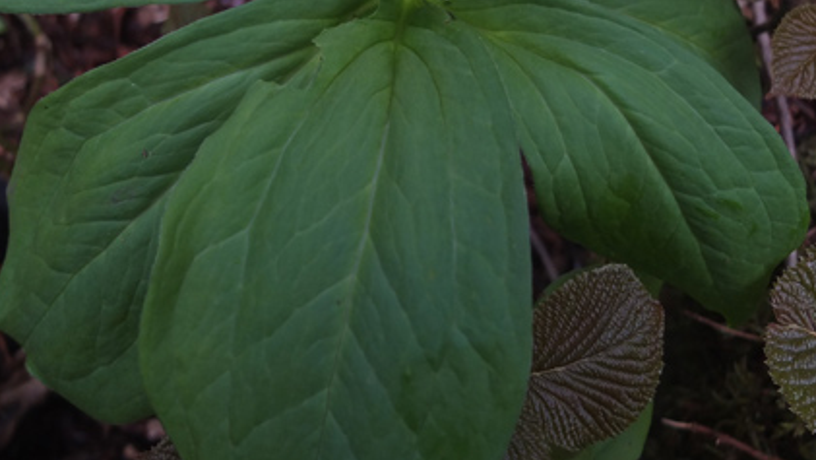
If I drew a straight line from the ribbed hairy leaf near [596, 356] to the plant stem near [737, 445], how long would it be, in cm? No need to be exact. approximately 10 cm
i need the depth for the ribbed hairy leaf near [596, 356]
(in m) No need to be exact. approximately 0.35 m
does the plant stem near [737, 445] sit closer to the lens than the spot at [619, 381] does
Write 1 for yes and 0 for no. 0
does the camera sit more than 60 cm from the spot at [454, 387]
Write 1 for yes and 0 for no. 0
